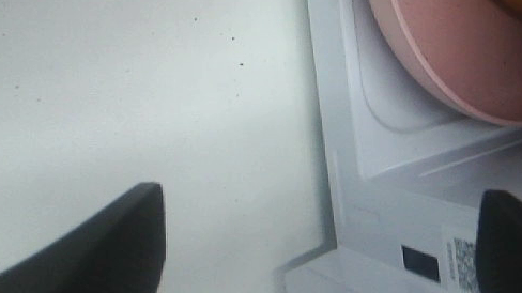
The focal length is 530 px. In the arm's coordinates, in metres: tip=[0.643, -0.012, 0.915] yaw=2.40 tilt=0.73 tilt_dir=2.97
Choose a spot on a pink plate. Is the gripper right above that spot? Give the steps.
Pink plate: at (503, 67)
Where the gripper would land: (124, 156)
Gap right in the image ≈ 0.182 m
Gap up in the image ≈ 0.042 m
Image right, in the arm's axes = (cos(yaw), sin(yaw)) = (cos(2.40), sin(2.40)) = (-0.737, 0.675)
Image up, in the arm's axes = (-sin(yaw), cos(yaw)) = (-0.675, -0.737)
Move = gap right × image right + gap up × image up = 0.182 × (-0.737, 0.675) + 0.042 × (-0.675, -0.737) = (-0.162, 0.092) m
New position = tip + move = (0.643, -0.012) + (-0.162, 0.092) = (0.481, 0.080) m
Distance to move = √((-0.162)² + 0.092²) = 0.186 m
Lined up (within 0.02 m)? 0.186 ≥ 0.02, so no
